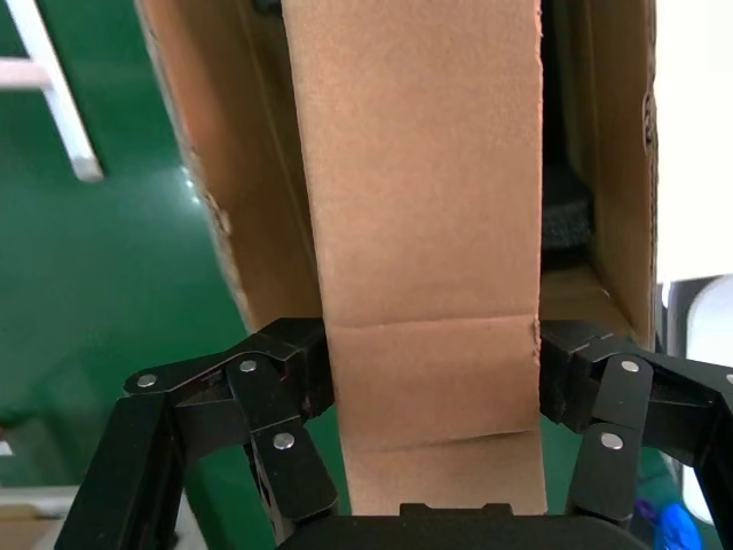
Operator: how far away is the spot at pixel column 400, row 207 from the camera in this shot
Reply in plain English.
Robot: About 11.5 centimetres from the camera.
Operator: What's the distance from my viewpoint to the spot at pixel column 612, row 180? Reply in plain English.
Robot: 37.5 centimetres from the camera.
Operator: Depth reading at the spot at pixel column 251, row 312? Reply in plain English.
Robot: That's 37.5 centimetres.
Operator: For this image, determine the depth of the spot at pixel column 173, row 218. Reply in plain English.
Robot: Approximately 135.3 centimetres.
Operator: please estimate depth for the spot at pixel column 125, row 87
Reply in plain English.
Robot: Depth: 120.7 centimetres.
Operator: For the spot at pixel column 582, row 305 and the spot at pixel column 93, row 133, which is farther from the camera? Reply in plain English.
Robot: The spot at pixel column 93, row 133 lies farther out.
